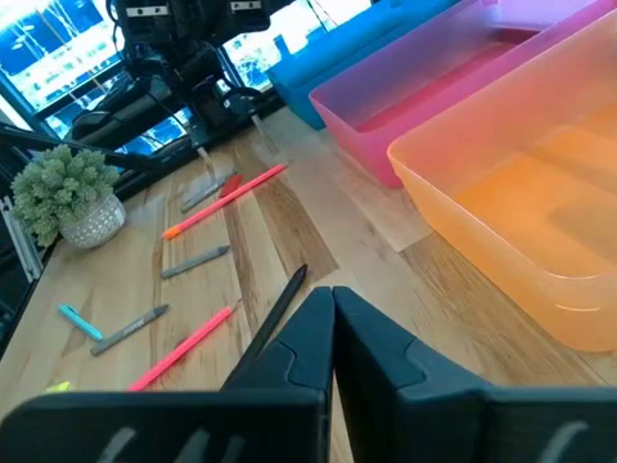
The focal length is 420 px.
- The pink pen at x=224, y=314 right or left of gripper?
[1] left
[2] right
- 1
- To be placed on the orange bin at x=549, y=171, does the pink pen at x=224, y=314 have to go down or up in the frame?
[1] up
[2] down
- 1
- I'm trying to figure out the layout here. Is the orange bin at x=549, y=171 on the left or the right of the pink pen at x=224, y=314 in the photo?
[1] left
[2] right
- 2
